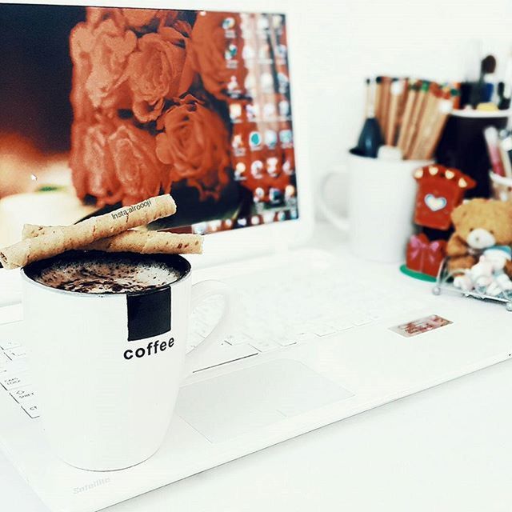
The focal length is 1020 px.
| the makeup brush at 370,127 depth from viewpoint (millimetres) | 920 |
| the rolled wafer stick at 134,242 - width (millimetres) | 11 |
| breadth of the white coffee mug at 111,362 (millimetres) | 88 |
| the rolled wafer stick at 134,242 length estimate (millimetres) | 97 |
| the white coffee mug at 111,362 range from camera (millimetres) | 521 |
